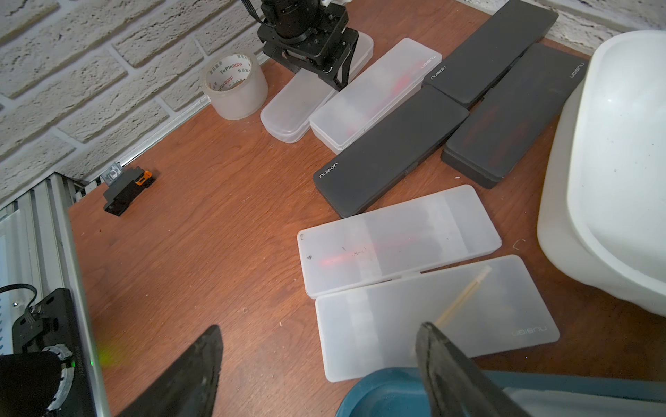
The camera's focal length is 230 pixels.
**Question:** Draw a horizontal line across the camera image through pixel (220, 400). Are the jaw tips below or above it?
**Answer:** above

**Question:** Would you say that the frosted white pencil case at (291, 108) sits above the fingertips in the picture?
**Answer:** yes

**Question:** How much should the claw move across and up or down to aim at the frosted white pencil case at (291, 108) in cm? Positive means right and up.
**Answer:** (-4.7, 5.2)

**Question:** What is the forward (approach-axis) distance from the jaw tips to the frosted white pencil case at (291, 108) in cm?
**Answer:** 30.6

